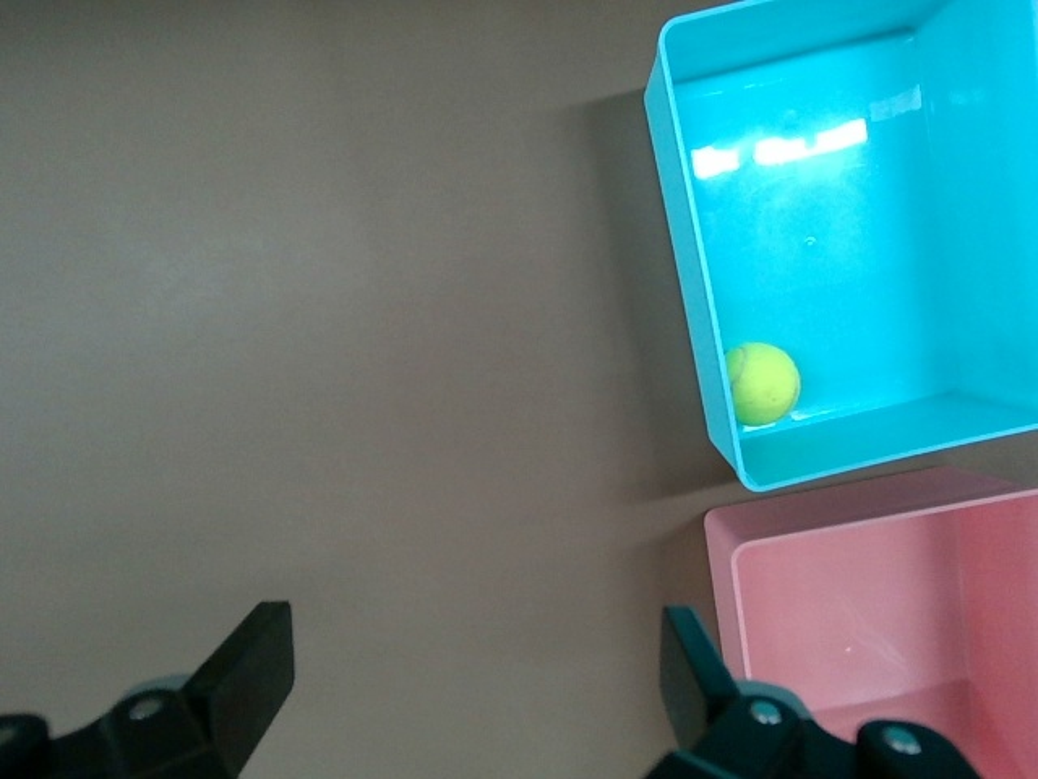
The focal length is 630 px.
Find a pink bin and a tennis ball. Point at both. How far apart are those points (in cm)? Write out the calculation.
Pink bin: pixel (881, 596), depth ≈ 55.2 cm
Tennis ball: pixel (763, 372), depth ≈ 47.2 cm
Gap in the image plane ≈ 23.9 cm
Depth gap = 55.2 - 47.2 = 8.0 cm
Straight-line distance = sqrt(gap in the image plane^2 + depth gap^2) = sqrt(23.9^2 + 8.0^2) = 25.2 cm
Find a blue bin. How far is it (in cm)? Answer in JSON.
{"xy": [845, 145], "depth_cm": 49.9}
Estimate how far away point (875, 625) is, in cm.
55.6
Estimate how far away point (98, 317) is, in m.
0.508
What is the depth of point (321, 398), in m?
0.521
